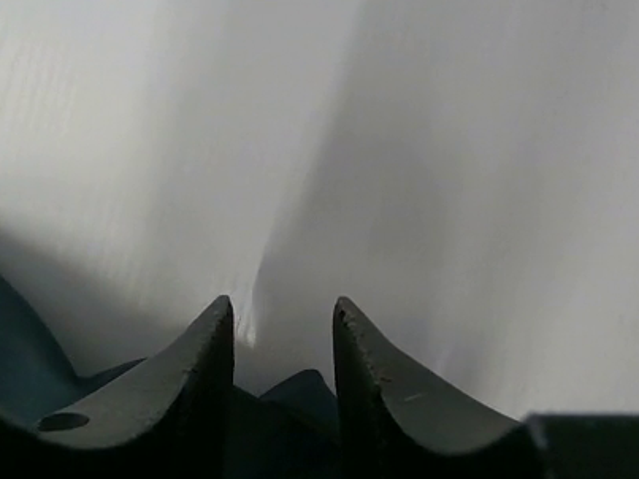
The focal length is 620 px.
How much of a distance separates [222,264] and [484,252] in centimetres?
7.7

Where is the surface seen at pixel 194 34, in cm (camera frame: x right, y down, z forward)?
(-3.8, -6.4, 18.4)

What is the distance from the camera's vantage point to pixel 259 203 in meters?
0.183

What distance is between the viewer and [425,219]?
17.9 cm

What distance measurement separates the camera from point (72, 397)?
17.0 centimetres

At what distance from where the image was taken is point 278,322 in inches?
7.09

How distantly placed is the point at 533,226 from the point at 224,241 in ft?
0.298

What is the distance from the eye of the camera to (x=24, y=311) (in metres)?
0.179

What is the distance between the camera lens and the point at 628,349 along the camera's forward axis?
0.173 m

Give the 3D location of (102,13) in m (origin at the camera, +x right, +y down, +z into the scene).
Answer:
(-0.069, -0.072, 0.187)

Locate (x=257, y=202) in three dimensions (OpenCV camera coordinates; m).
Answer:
(-0.018, -0.012, 0.183)

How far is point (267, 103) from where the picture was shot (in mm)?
183

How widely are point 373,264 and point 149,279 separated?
0.225 ft

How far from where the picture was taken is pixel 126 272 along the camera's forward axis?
185 millimetres

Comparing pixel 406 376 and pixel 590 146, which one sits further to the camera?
pixel 590 146

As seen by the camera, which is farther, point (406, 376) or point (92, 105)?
point (92, 105)

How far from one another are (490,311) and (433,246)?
2.5 cm

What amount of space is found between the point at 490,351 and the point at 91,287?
0.123 meters

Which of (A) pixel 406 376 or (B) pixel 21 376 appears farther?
(B) pixel 21 376

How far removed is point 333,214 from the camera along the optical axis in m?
0.181

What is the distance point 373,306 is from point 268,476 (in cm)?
5.7
